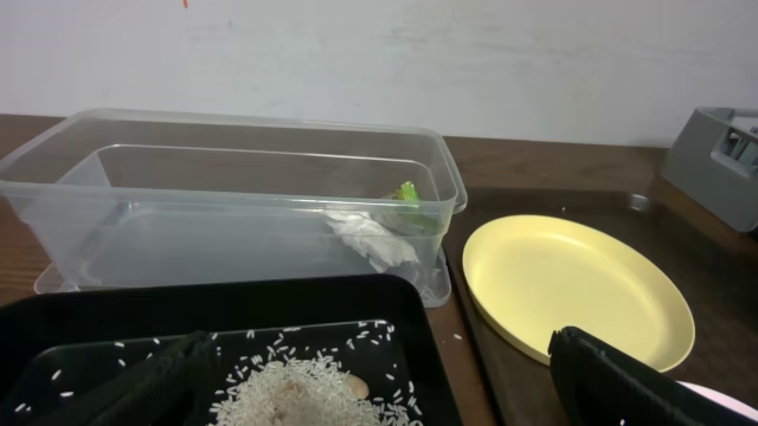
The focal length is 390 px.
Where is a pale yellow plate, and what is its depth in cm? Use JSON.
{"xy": [557, 277], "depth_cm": 35.1}
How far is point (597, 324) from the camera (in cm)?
30.9
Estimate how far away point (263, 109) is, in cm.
55.9
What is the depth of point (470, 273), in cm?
33.1
